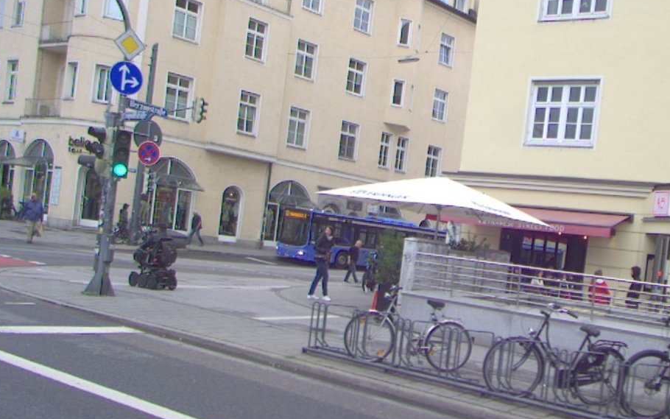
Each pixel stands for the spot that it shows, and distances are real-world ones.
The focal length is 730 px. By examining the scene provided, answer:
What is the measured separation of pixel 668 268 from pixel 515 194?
5451mm

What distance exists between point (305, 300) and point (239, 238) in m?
25.0

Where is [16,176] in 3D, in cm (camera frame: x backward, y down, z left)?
(-4147, -152, 1618)

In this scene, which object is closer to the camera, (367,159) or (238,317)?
(238,317)

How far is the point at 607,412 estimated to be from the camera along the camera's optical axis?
788 cm

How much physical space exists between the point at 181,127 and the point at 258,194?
5.52 meters

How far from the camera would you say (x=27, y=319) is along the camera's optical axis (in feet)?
35.9

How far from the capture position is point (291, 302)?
16.1 meters

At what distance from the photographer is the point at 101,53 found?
37194 mm

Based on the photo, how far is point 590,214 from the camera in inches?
781

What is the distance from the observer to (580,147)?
67.8 feet

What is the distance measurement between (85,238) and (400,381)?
28.8 m

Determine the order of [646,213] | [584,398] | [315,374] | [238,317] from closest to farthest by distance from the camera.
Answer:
[584,398] → [315,374] → [238,317] → [646,213]

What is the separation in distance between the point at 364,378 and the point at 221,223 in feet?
108

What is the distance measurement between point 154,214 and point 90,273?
790 inches

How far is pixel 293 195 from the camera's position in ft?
146

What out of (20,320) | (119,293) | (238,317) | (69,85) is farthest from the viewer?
(69,85)

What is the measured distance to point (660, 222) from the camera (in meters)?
18.4

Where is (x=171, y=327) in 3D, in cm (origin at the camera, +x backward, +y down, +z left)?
(-1119, 168, 235)

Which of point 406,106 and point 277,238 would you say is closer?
point 277,238

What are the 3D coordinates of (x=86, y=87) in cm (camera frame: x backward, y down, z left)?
(-3724, -539, 1136)

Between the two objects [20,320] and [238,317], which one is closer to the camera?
[20,320]

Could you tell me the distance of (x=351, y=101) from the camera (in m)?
45.9
